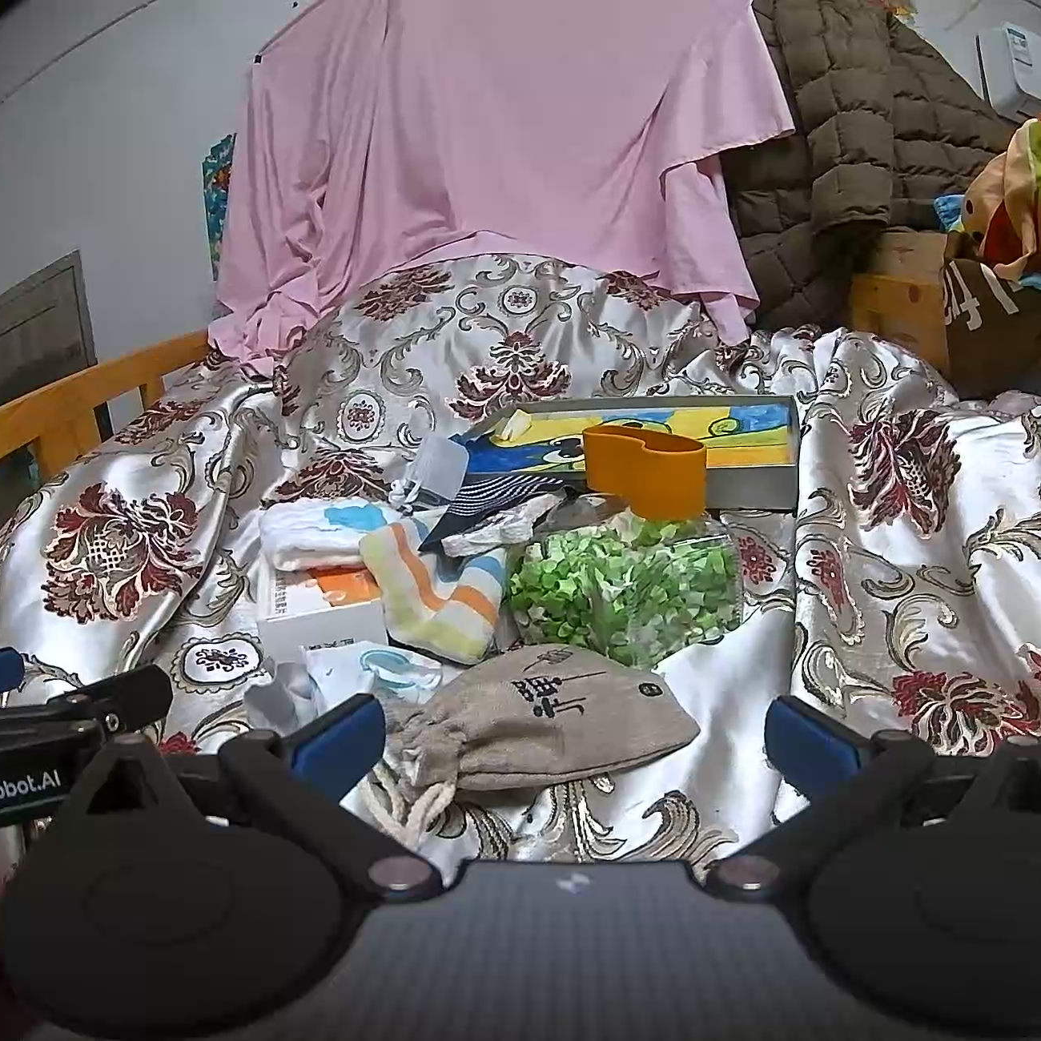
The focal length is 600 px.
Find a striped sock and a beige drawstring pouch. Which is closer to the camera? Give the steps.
Striped sock: pixel (441, 593), depth ≈ 36.2 cm
Beige drawstring pouch: pixel (561, 713), depth ≈ 24.8 cm
Depths: 24.8 < 36.2
Answer: beige drawstring pouch
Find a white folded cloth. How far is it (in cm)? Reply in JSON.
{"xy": [313, 533], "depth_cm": 35.2}
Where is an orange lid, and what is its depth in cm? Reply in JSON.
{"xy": [645, 473], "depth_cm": 34.7}
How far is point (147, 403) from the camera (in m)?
0.749
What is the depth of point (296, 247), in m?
1.108
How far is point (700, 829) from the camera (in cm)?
23.2
